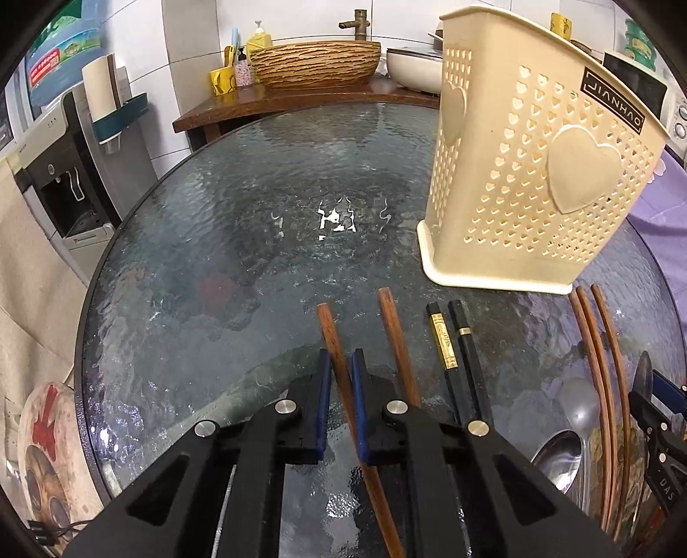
Measured in 3D, the distance from the spot at pixel <359, 385> to the spot at pixel <485, 380> is 0.081 m.
In camera coordinates, the spot at pixel <285, 435> has a depth of 0.066 m.
In camera coordinates, the spot at pixel <326, 161> has a depth of 0.271 m.
Of the spot at pixel <359, 385> and the spot at pixel <266, 361>, the camera is closer to the spot at pixel <359, 385>.
The picture puts the spot at pixel <485, 380> at a depth of 0.125 m.
